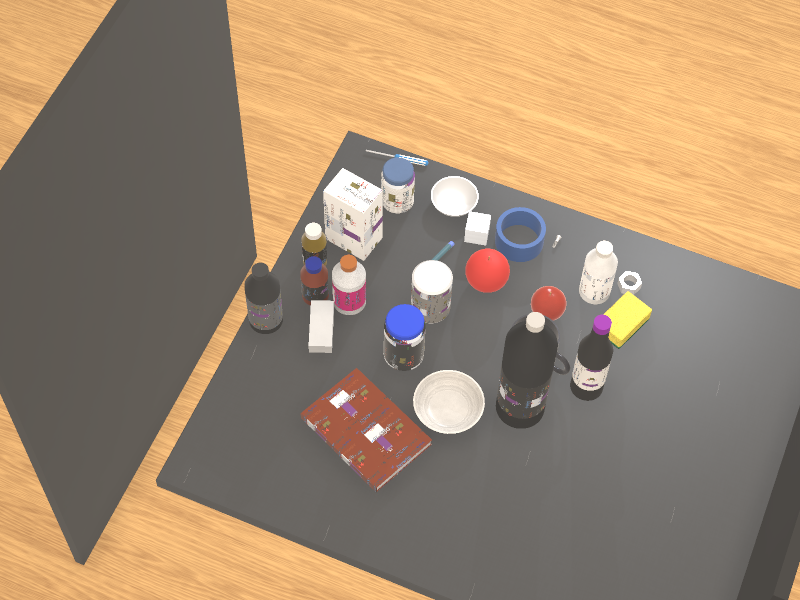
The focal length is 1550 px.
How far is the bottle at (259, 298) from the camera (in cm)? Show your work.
Actual size ≈ 6.0 cm
Edge pixels: (246, 300), (280, 296)
Size in pixels = √((280 - 246)² + (300 - 296)²) = 34 px
Distance from the camera = focal length × actual size / size in pixels = 1550 × 6.0 / 34 = 273.5 cm
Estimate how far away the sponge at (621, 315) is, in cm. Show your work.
Actual size ≈ 6.3 cm
Edge pixels: (612, 306), (636, 330)
Size in pixels = √((636 - 612)² + (330 - 306)²) = 34 px
Distance from the camera = focal length × actual size / size in pixels = 1550 × 6.3 / 34 = 287.2 cm
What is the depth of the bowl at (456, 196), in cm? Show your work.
Actual size ≈ 9.1 cm
Edge pixels: (431, 196), (478, 196)
Size in pixels = 478 - 431 = 47 px
Distance from the camera = focal length × actual size / size in pixels = 1550 × 9.1 / 47 = 300.1 cm
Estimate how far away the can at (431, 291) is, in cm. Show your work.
Actual size ≈ 7.2 cm
Edge pixels: (411, 291), (451, 291)
Size in pixels = 451 - 411 = 40 px
Distance from the camera = focal length × actual size / size in pixels = 1550 × 7.2 / 40 = 279.0 cm
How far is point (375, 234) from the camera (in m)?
2.915
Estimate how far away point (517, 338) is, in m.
2.551
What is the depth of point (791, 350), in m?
2.849
